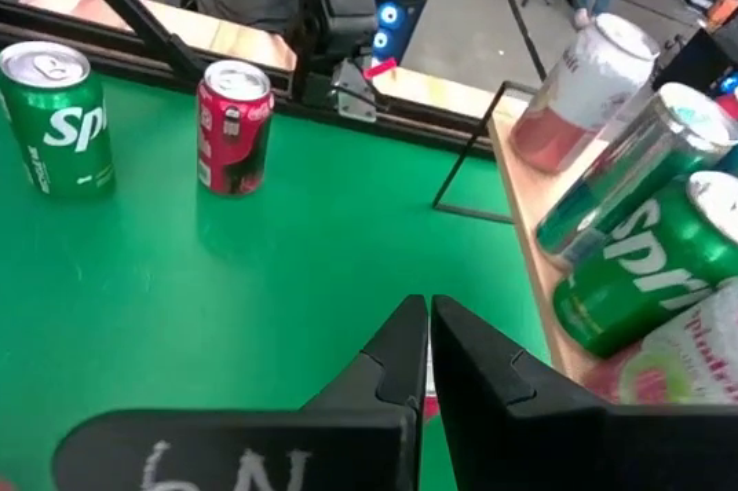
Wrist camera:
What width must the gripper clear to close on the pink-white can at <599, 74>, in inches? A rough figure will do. ~2 in.
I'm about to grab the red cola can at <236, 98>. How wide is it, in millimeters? ~60 mm.
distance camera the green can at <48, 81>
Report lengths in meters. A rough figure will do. ~0.32 m.
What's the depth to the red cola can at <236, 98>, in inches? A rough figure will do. ~15 in.
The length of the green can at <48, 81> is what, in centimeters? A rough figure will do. ~12 cm.
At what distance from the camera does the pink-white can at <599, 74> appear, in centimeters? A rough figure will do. ~33 cm.
